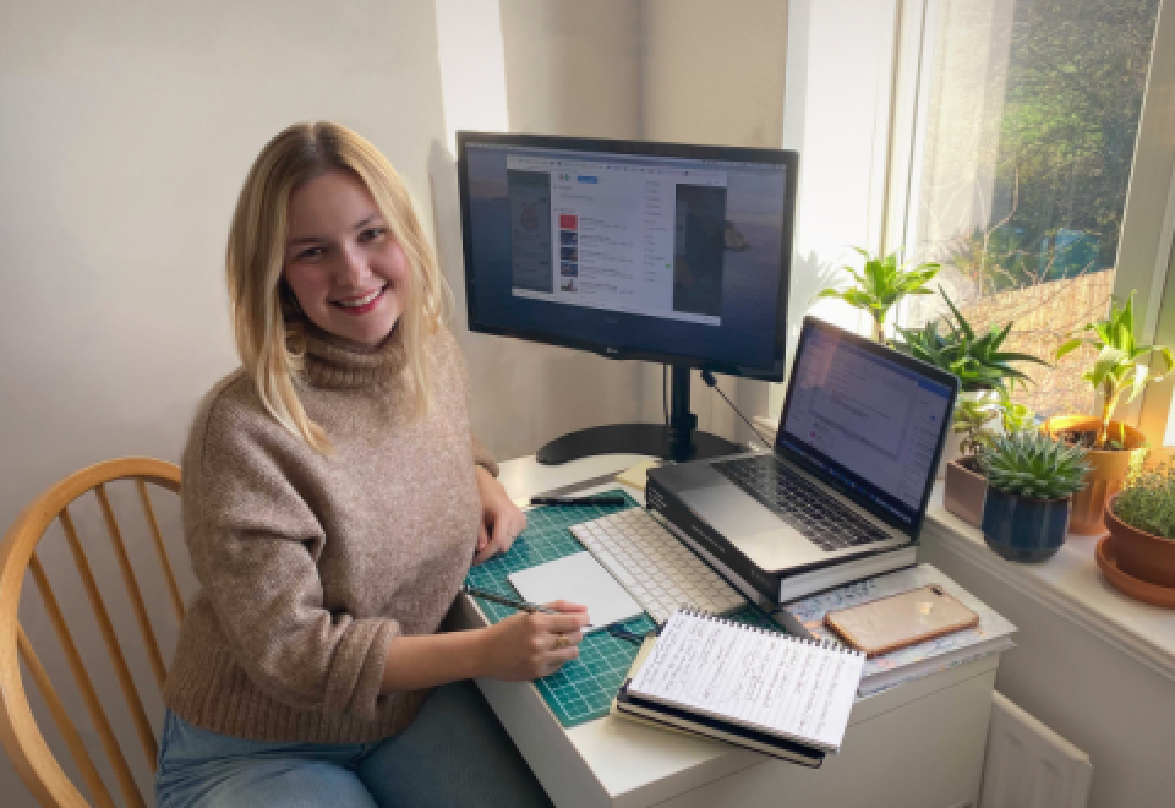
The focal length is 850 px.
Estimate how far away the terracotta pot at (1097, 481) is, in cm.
103.8
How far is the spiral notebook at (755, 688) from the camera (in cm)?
82.5
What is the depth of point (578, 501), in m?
1.30
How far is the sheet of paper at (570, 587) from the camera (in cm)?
107.0
